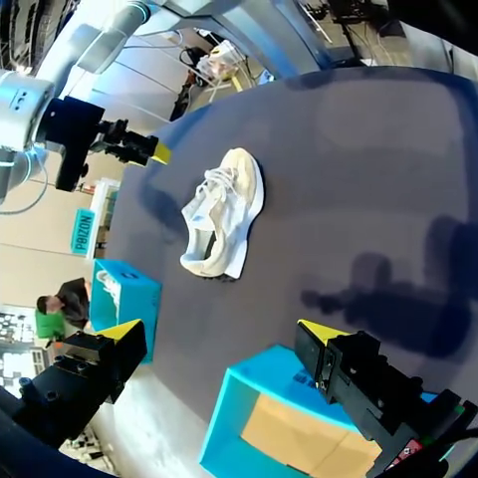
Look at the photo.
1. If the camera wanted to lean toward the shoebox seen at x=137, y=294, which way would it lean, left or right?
left
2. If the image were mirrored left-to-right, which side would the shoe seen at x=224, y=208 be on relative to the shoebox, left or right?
left
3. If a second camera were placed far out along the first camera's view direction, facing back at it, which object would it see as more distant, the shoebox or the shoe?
the shoe
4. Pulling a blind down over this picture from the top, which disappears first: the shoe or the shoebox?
the shoe
